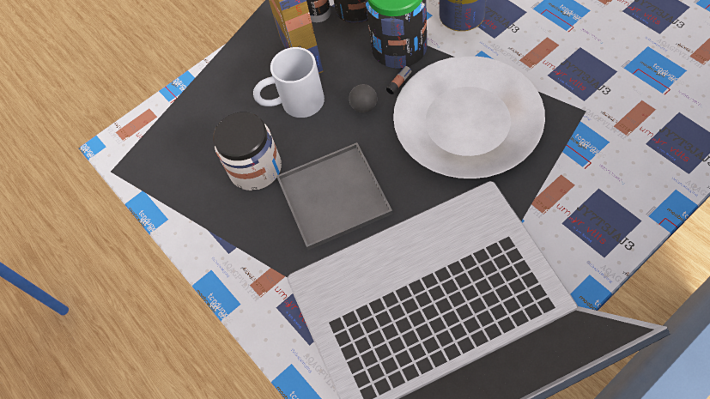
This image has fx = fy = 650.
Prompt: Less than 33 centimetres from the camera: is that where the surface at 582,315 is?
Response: no

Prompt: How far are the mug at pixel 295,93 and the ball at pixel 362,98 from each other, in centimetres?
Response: 9.9 centimetres

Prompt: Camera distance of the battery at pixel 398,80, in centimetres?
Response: 100.6 centimetres

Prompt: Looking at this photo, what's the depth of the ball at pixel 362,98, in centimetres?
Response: 96.6 centimetres

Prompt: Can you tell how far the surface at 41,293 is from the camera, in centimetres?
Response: 175.7 centimetres

